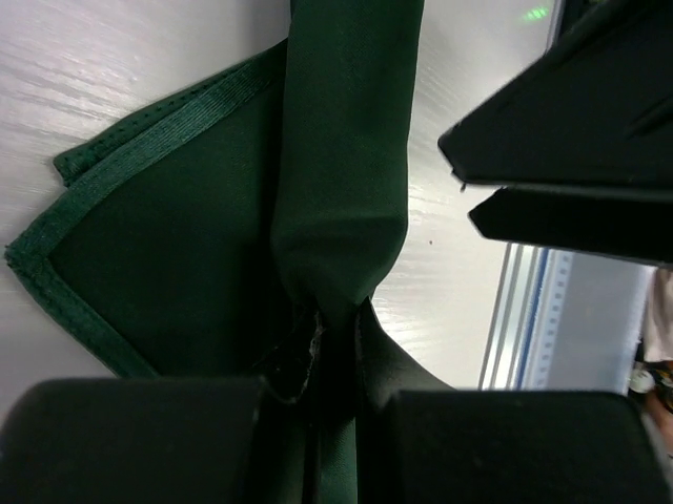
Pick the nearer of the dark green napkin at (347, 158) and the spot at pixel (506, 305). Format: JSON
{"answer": "dark green napkin at (347, 158)"}

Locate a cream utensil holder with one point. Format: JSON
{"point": null}

